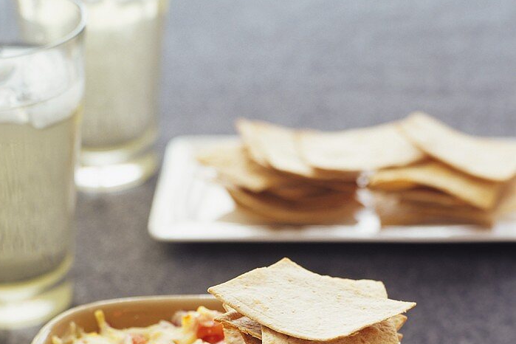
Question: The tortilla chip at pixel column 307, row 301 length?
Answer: Best guess, 0.087m.

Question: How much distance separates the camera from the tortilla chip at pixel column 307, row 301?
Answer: Roughly 0.603m from the viewpoint.

